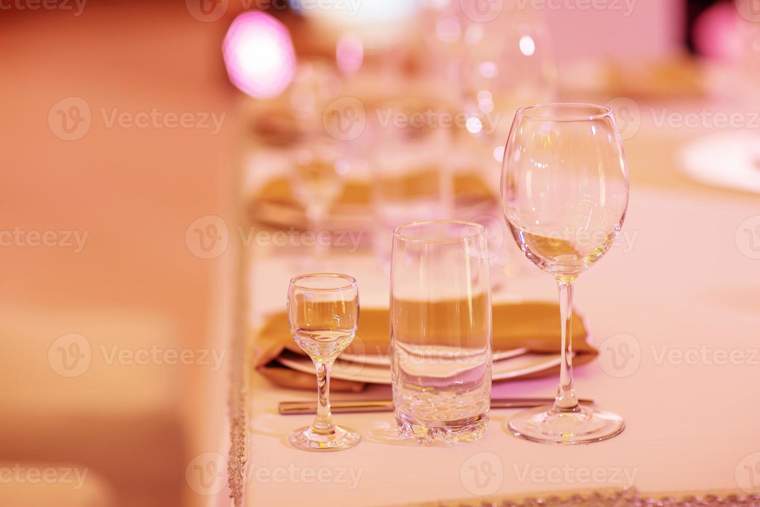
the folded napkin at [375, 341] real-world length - 23.5 centimeters
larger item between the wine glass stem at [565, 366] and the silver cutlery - the silver cutlery
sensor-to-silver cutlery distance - 91.3 centimeters
